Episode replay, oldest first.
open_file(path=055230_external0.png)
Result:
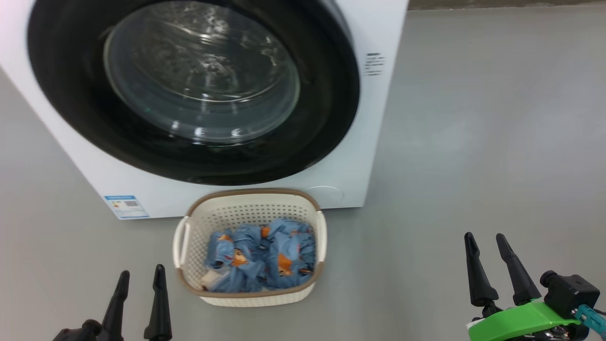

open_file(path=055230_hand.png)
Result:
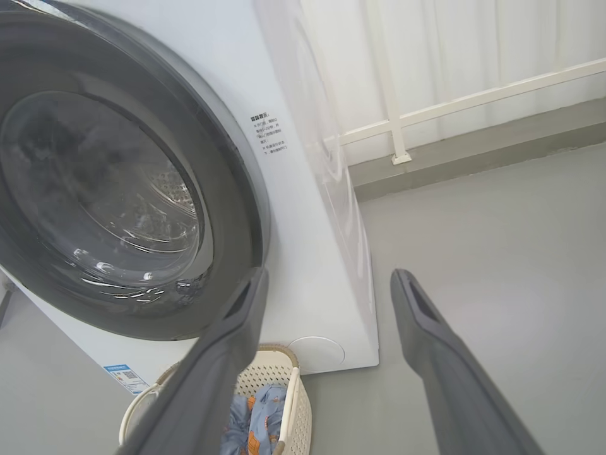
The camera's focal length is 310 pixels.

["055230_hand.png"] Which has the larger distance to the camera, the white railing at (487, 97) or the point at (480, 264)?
Between the point at (480, 264) and the white railing at (487, 97), the one that lies farther from the camera is the white railing at (487, 97).
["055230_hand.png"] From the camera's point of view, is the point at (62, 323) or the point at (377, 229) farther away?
Of the point at (377, 229) and the point at (62, 323), the one farther from the camera is the point at (377, 229).
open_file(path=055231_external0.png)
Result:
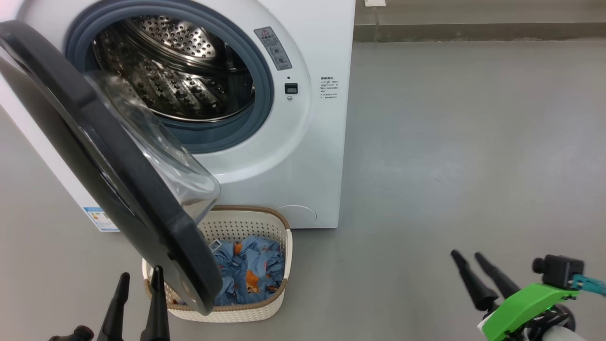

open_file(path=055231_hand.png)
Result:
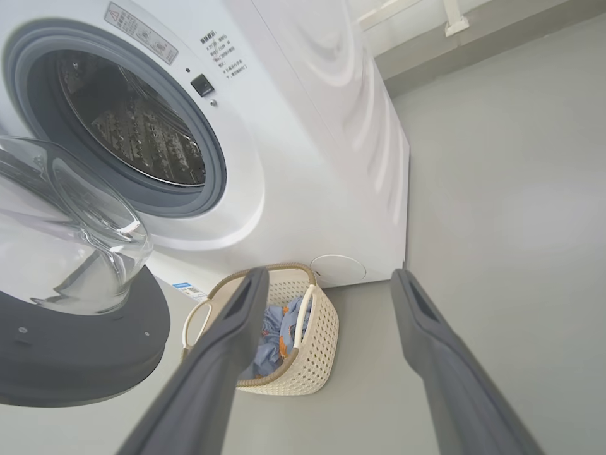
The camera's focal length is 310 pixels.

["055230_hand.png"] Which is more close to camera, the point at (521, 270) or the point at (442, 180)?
Comparing how far the point at (521, 270) and the point at (442, 180) are from the camera, the nearer is the point at (521, 270).
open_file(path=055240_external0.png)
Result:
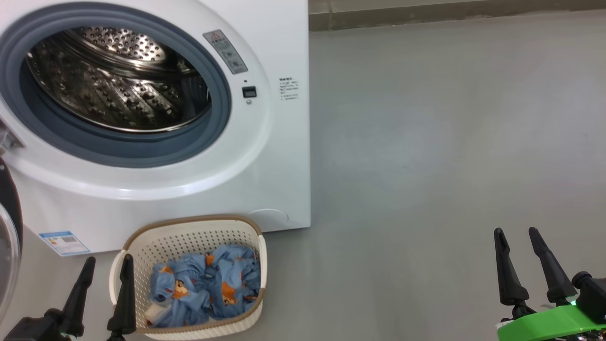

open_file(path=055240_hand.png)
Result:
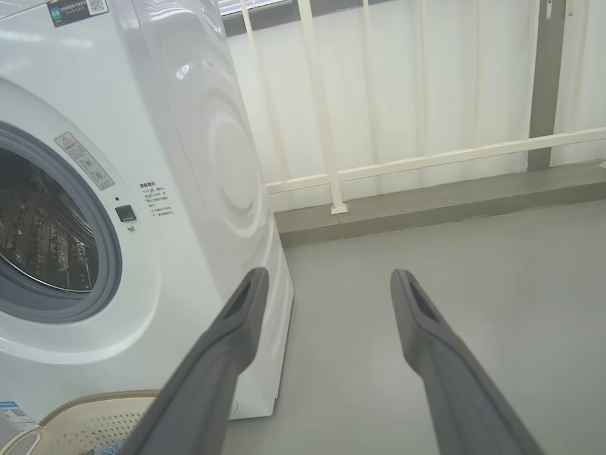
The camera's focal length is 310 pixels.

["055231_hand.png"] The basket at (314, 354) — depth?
In camera coordinates, the basket at (314, 354) has a depth of 50.8 centimeters.
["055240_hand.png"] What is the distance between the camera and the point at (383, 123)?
The z-distance from the camera to the point at (383, 123) is 127.2 centimeters.
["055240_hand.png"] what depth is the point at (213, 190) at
The camera sees the point at (213, 190) at a depth of 51.2 centimeters.
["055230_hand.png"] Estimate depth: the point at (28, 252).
From where the picture was taken, the point at (28, 252) is about 51.4 centimeters away.
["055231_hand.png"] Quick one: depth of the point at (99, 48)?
The distance between the lens and the point at (99, 48) is 39.5 centimeters.
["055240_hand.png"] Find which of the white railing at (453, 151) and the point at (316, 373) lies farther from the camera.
Depth comparison of the white railing at (453, 151) and the point at (316, 373): the farther is the white railing at (453, 151).
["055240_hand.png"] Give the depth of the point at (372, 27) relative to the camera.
In camera coordinates, the point at (372, 27) has a depth of 115.0 centimeters.
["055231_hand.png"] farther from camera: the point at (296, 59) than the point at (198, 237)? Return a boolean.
False
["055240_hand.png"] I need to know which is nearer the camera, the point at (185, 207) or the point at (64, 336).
Depth-wise, of the point at (185, 207) and the point at (64, 336), the nearer is the point at (185, 207).
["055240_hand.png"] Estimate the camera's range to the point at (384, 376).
Relative to the camera, the point at (384, 376) sits at a depth of 64.2 centimeters.
